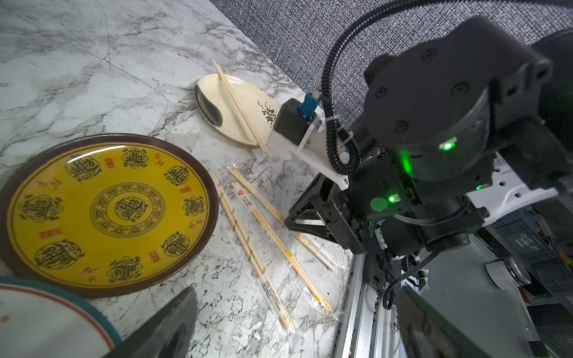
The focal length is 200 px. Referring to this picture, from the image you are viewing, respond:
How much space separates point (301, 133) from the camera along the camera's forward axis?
17.7cm

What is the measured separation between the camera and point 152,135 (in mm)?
235

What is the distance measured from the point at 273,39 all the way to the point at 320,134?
49.9cm

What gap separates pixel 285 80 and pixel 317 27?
0.482 ft

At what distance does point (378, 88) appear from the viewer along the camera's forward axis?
0.11 m

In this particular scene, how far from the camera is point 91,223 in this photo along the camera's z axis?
16.6 cm

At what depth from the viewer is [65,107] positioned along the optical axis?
201mm

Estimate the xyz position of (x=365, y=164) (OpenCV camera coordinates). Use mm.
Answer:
(65, -15, 180)

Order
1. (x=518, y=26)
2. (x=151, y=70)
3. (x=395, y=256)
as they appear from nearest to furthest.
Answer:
(x=151, y=70) → (x=395, y=256) → (x=518, y=26)

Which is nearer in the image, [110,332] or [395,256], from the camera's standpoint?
[110,332]

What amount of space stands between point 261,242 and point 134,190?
0.458 feet

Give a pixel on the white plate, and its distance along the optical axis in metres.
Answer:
(257, 102), 0.376 metres

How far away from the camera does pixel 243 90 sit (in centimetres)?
36.4

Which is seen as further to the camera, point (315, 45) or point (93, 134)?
point (315, 45)

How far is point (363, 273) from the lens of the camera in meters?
0.30

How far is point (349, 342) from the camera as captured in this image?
9.24 inches

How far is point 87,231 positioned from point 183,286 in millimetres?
87

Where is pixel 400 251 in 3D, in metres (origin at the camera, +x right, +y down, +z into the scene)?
(0.178, 0.108, 0.334)
